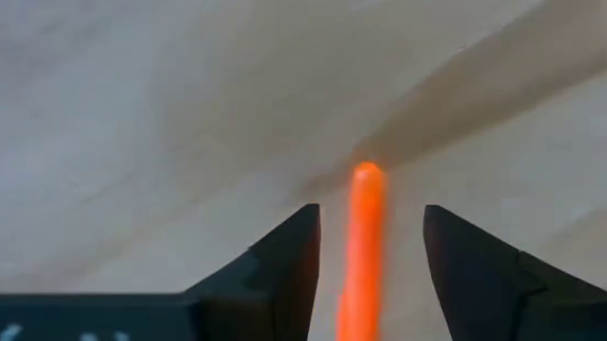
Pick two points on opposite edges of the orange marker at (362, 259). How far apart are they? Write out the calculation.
True size ≈ 1.4 cm
Endpoints: (346, 258), (382, 261)
Size in pixels = √((382 − 346)² + (261 − 258)²) = 36 px
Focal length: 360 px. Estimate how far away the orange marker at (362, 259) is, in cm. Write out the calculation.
Depth = focal length × true size / size in pixels = 360 × 1.4 / 36 = 14.0 cm
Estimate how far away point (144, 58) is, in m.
0.10
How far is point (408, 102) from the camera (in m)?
0.11
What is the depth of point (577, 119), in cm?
11.7
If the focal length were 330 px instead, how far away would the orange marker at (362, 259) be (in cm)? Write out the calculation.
Depth = focal length × true size / size in pixels = 330 × 1.4 / 36 = 12.8 cm
